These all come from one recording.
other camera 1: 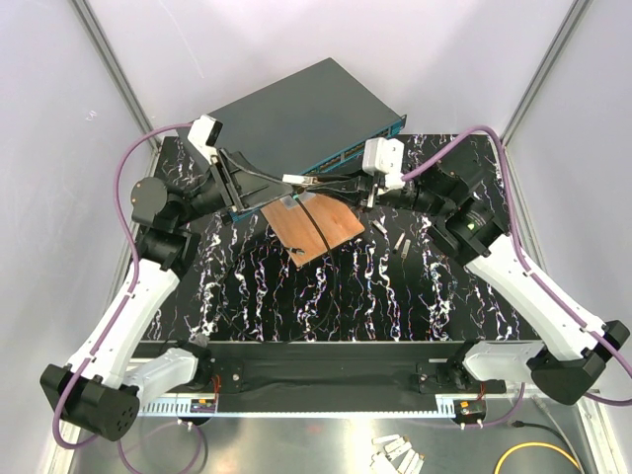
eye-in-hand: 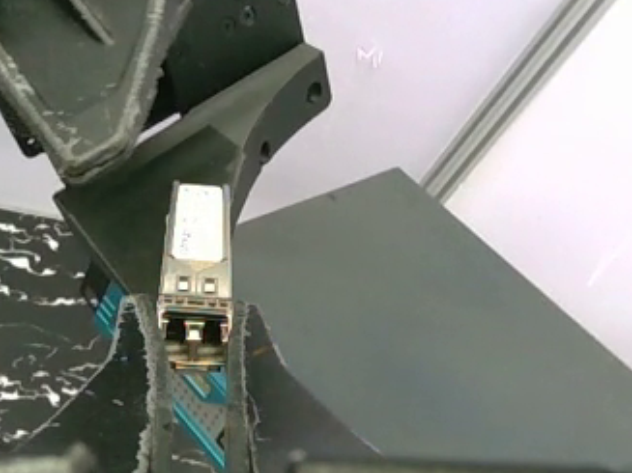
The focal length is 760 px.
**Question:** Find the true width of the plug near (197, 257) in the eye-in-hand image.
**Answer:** 0.013 m.

